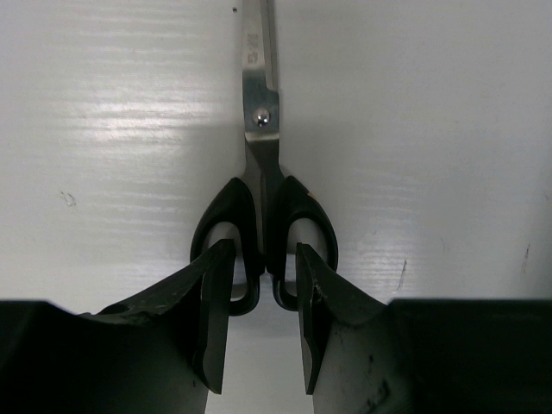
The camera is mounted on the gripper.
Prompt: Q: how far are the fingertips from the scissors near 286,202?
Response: Approximately 2.4cm.

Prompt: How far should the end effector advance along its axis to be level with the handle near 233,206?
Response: Approximately 0.7cm.

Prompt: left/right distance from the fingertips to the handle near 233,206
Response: 1.1cm to the left.

